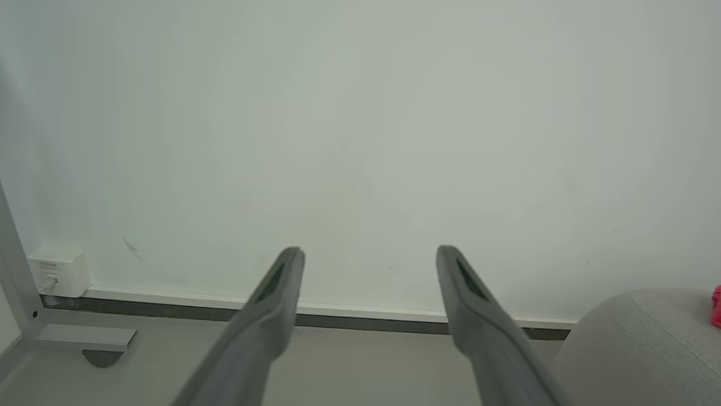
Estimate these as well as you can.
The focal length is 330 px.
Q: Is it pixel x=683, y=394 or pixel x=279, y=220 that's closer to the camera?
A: pixel x=683, y=394
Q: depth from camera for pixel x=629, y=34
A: 594 millimeters
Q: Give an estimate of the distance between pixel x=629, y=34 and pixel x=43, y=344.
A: 1207 millimeters
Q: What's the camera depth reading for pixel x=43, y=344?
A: 563 millimeters
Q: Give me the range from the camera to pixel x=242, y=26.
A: 550 millimeters
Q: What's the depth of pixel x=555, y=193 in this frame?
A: 708 millimeters
